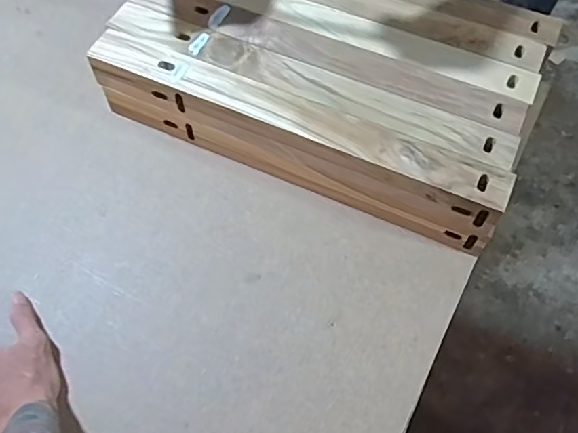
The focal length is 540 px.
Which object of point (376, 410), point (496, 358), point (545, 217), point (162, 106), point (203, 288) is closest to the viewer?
point (376, 410)

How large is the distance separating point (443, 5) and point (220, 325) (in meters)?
0.433

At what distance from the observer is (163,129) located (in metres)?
0.626

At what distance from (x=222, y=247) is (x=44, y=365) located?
199 millimetres

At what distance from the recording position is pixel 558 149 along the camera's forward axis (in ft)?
5.787

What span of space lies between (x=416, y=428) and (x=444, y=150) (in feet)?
3.348

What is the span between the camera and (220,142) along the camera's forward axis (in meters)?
0.597

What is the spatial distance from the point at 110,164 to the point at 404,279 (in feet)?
1.149

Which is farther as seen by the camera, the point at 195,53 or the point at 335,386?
the point at 195,53

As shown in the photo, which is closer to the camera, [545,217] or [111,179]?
[111,179]

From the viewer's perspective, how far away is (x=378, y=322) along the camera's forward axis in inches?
20.68

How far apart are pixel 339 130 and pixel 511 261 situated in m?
1.209

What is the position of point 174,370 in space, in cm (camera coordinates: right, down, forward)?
(-10.7, 14.4, 49.6)

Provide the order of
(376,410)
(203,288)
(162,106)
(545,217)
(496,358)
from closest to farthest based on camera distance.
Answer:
(376,410) < (203,288) < (162,106) < (496,358) < (545,217)

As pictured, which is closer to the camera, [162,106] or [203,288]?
[203,288]

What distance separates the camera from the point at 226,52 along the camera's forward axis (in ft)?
1.888

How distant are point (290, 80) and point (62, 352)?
350mm

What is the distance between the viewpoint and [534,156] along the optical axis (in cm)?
175.4

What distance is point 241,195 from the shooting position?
1.941 ft

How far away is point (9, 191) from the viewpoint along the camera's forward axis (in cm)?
58.8

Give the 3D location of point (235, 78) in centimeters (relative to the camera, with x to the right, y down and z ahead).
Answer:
(-5.5, -14.3, 55.8)

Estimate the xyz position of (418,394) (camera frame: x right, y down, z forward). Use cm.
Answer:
(11.9, 16.5, 49.1)

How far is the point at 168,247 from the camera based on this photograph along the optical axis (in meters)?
0.557
